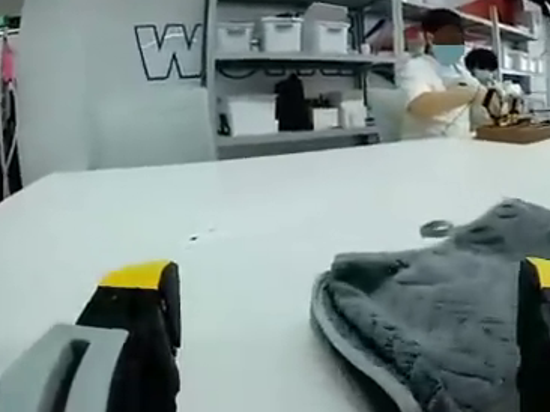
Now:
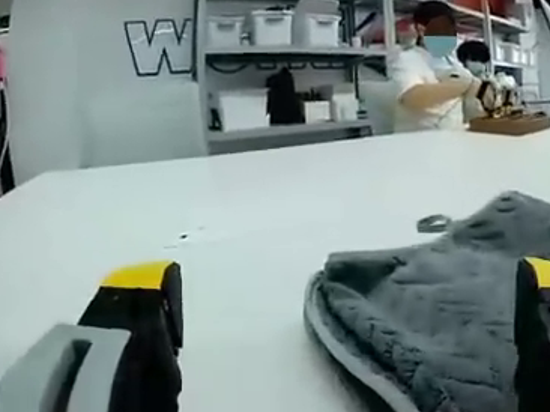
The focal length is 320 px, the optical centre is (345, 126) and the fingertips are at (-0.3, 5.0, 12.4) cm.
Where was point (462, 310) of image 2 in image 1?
[456, 309]
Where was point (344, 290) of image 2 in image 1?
[349, 289]
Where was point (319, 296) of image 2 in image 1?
[325, 295]
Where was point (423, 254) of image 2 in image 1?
[424, 257]
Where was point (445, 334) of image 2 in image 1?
[443, 330]
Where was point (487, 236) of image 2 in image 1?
[487, 241]
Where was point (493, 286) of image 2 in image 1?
[489, 287]
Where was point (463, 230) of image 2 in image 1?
[464, 235]
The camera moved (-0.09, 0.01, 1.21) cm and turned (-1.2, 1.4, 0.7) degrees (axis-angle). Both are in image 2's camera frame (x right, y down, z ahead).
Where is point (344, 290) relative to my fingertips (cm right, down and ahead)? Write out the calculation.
Match in image 1: (349, 289)
Lens distortion: too large to triangulate
Estimated depth ~ 19.1 cm
Right of the camera ~ -0.1 cm
Down from the camera ~ 10.8 cm
From the fingertips = (right, down, depth) - fingertips = (-0.1, 10.8, 19.1) - (-0.3, 5.0, 12.4) = (0.2, 5.8, 6.7) cm
Is that point where the fingertips would close? no
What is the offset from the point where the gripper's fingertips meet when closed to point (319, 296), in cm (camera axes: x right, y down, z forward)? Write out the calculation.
Match in image 1: (325, 295)
Lens distortion: too large to triangulate
Estimated depth ~ 18.9 cm
Right of the camera ~ -1.7 cm
Down from the camera ~ 11.2 cm
From the fingertips = (right, down, depth) - fingertips = (-1.7, 11.2, 18.9) - (-0.3, 5.0, 12.4) = (-1.4, 6.2, 6.5) cm
Is that point where the fingertips would close? no
